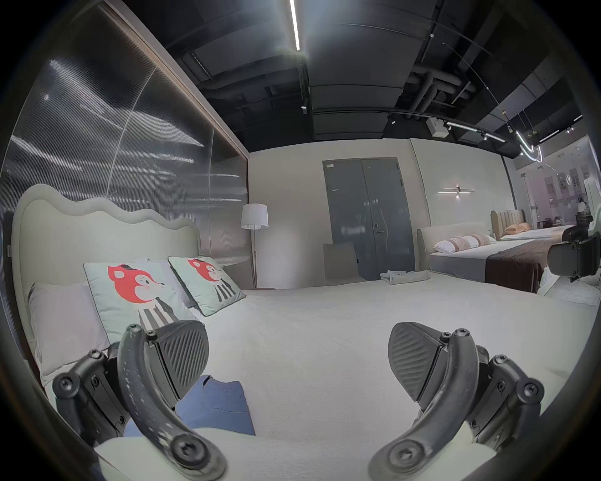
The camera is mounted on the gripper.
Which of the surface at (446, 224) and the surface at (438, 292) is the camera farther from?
Ranking the surface at (446, 224) and the surface at (438, 292) by depth, the farther comes out as the surface at (446, 224).
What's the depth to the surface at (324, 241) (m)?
The distance between the lens and the surface at (324, 241) is 2.90 m.
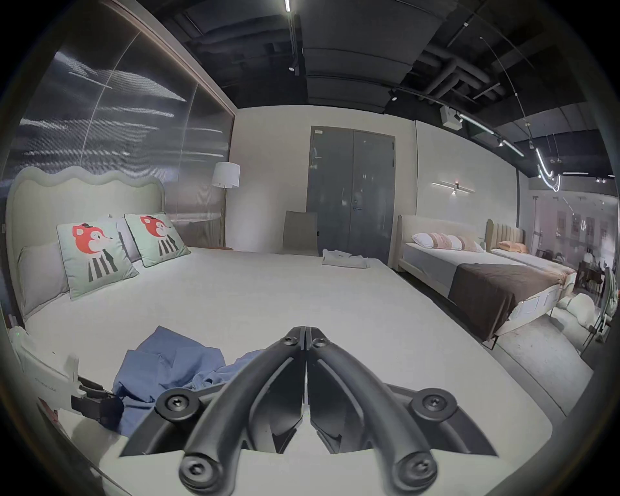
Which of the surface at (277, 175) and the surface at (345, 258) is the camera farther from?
Ranking the surface at (277, 175) and the surface at (345, 258) by depth, the farther comes out as the surface at (277, 175).
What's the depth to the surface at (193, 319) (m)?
The distance between the lens and the surface at (193, 319) is 0.45 m.
